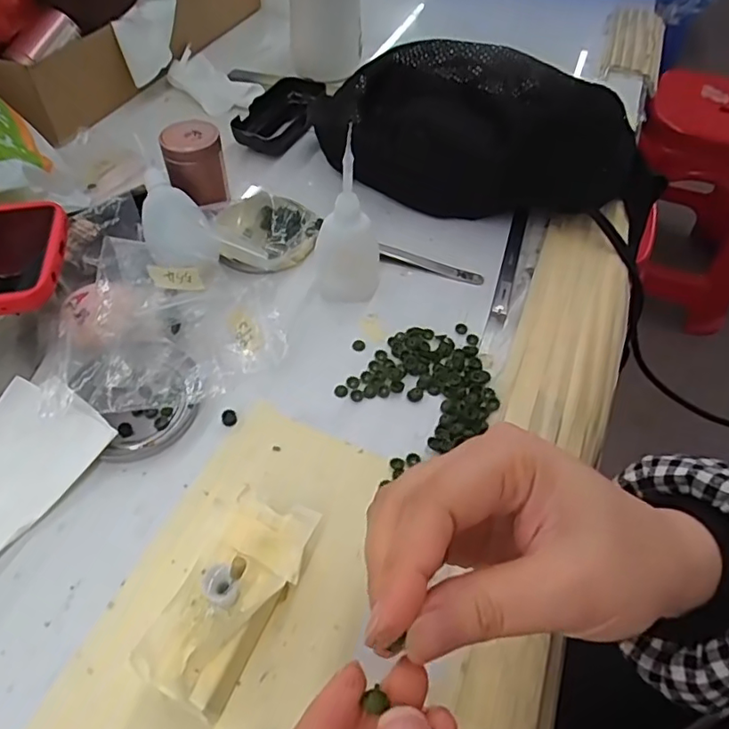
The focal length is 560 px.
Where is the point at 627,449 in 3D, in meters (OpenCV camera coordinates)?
(0.596, 0.187, 1.329)

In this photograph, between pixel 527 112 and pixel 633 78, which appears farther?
pixel 633 78

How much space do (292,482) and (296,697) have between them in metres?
0.097

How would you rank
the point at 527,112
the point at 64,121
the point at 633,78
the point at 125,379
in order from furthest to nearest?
the point at 633,78 → the point at 64,121 → the point at 527,112 → the point at 125,379

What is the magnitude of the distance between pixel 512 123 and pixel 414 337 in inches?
6.63

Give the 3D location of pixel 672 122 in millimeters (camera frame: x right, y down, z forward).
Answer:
(629, -498, 1116)

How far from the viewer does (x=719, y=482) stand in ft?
0.832

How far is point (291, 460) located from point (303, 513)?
0.053 meters

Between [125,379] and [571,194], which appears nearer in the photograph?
[125,379]

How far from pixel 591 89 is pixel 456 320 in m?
0.188

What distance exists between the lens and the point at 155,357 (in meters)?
0.350

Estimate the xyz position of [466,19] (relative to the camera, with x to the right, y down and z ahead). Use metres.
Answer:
(0.187, -0.631, 0.960)

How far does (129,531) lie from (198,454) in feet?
0.168

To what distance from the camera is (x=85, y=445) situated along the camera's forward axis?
0.308 metres

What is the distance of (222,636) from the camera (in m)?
0.240

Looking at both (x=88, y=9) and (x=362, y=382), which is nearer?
(x=362, y=382)

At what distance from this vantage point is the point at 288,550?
0.260 m

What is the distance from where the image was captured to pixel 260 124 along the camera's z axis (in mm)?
536

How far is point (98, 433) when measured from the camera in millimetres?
310

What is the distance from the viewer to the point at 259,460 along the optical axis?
321 mm

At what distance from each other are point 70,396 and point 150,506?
7.6 centimetres

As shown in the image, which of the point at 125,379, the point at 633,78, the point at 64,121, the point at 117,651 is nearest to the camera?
the point at 117,651

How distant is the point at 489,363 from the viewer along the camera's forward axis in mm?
363
